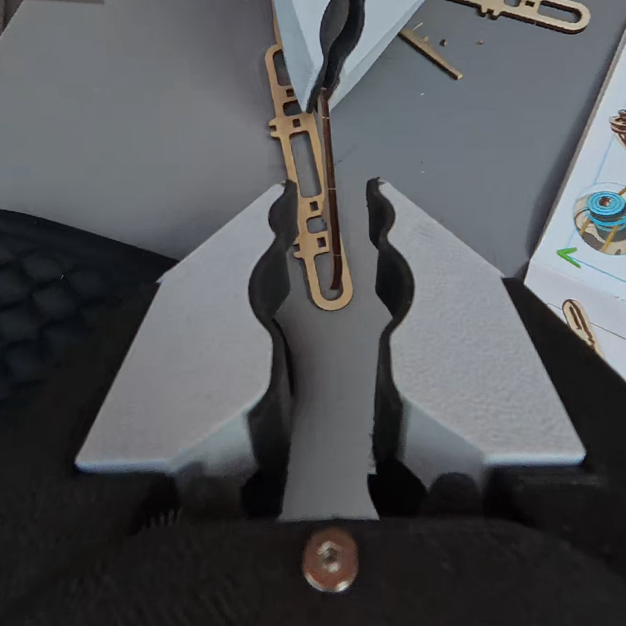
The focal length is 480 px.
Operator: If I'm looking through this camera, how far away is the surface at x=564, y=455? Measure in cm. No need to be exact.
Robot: 7
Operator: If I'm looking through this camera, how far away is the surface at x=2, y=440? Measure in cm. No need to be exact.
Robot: 7
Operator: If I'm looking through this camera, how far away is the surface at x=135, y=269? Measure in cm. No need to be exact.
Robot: 19
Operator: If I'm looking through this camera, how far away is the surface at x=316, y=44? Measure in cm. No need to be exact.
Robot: 15
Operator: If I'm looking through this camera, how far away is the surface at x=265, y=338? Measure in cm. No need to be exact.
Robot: 8
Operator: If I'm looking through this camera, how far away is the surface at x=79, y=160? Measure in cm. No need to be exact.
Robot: 22
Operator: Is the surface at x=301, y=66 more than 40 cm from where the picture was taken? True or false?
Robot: false
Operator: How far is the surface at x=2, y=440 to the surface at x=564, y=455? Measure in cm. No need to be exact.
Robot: 8
